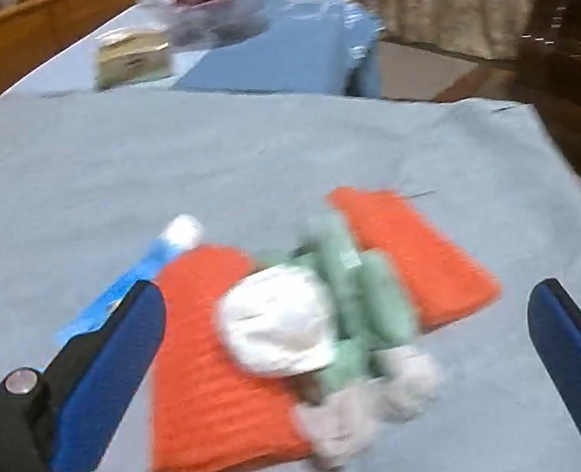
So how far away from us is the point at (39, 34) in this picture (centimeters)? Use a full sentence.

The depth of the point at (39, 34) is 112.7 cm.

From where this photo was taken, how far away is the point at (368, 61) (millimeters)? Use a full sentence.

Measured from the camera, the point at (368, 61) is 1081 mm away.

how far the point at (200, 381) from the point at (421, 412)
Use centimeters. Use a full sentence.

In the real scene, the point at (200, 381) and the point at (421, 412) are separated by 11.7 cm, point to point.

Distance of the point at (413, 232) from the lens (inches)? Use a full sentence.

The point at (413, 232) has a depth from the camera of 12.8 in.

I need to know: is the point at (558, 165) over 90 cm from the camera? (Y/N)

N.

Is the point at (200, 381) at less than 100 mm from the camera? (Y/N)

N.

